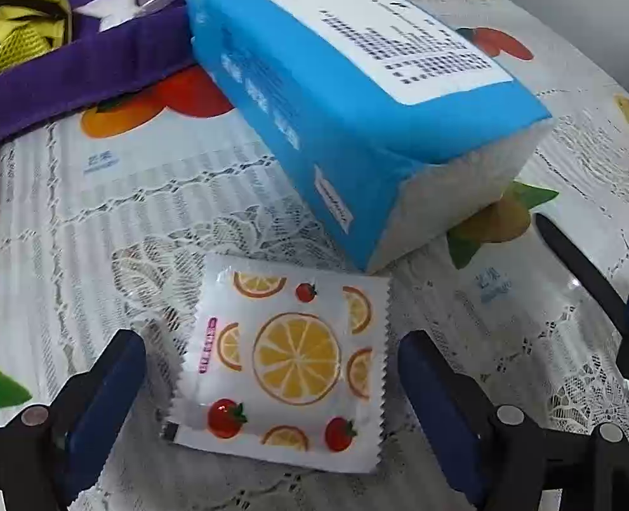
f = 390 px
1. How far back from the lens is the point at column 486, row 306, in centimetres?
Its depth is about 13.6 cm.
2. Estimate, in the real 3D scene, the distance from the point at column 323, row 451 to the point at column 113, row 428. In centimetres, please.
Estimated: 5.9 cm.
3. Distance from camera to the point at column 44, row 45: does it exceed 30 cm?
No
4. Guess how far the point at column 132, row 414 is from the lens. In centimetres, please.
Estimated at 10.3 cm.
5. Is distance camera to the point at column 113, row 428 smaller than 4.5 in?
Yes
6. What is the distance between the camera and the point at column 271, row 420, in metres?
0.108 m or so.
